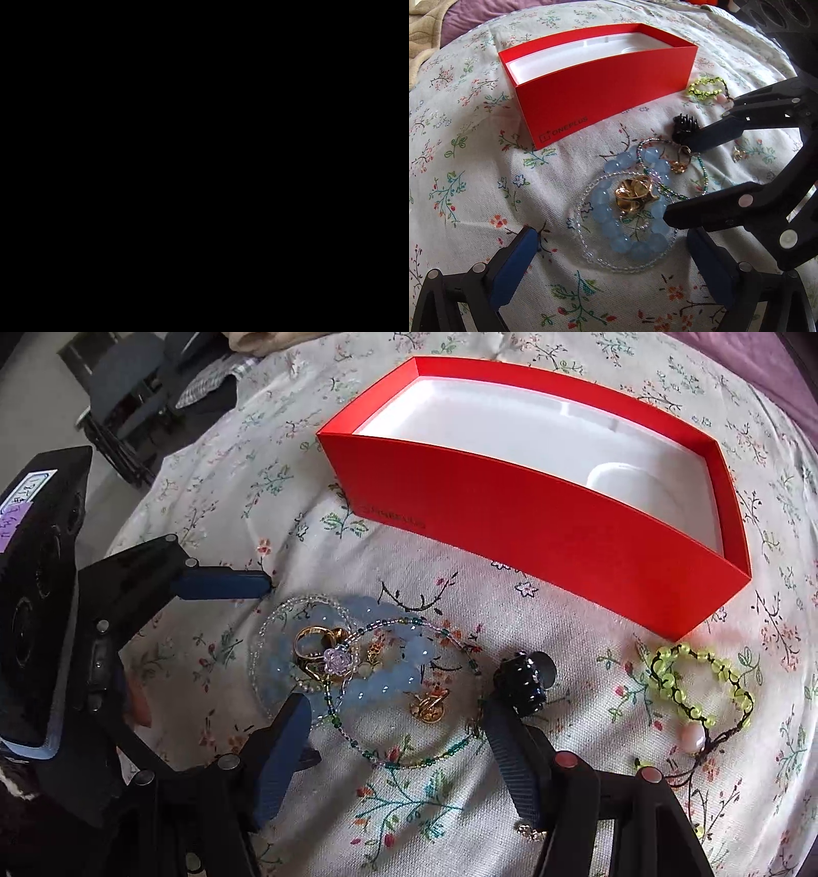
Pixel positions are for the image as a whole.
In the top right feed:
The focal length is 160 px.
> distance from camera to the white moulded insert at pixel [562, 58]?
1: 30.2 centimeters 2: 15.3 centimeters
2
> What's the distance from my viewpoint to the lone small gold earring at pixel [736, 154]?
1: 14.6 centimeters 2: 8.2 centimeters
1
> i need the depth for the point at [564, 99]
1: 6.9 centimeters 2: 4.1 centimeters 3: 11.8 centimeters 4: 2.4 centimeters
3
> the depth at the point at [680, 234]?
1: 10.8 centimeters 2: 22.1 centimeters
1
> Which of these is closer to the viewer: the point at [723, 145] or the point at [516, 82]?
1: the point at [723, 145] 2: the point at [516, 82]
2
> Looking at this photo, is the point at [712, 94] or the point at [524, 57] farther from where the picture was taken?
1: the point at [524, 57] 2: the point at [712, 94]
2
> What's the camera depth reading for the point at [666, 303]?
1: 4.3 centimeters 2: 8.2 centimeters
2
